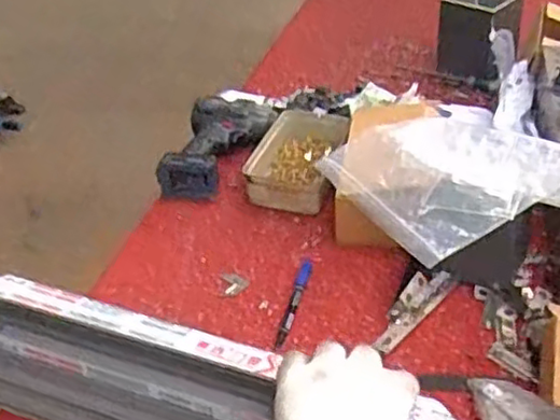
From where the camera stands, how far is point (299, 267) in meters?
0.754

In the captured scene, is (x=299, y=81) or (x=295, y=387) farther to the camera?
(x=299, y=81)

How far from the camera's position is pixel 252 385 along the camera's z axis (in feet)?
1.913

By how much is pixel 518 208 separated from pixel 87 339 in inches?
16.18

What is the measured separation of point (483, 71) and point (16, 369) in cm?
72.8

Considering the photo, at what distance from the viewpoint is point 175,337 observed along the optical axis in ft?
2.088

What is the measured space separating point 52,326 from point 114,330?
52 mm

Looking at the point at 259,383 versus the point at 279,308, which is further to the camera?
the point at 279,308

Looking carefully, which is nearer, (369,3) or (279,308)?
(279,308)

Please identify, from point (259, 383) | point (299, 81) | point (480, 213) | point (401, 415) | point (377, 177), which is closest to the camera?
point (401, 415)

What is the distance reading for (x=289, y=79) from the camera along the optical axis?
3.584 feet

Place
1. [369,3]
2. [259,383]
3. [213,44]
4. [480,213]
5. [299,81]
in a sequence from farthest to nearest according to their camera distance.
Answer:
[213,44]
[369,3]
[299,81]
[480,213]
[259,383]

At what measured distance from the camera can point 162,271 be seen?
77.6 cm

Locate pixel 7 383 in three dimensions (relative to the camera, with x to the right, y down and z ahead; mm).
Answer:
(-232, 148, 621)

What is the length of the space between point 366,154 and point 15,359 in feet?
1.329

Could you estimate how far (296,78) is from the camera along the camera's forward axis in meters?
1.095

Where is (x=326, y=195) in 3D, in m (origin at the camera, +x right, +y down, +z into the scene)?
(0.054, -0.017, 0.832)

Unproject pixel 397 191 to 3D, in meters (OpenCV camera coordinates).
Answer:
(0.121, -0.019, 0.730)

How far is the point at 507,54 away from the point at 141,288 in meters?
0.541

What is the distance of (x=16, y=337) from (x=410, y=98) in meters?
0.543

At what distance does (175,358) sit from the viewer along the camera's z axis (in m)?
0.614

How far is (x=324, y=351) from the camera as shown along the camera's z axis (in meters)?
0.526

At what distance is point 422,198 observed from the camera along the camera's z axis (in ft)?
2.351
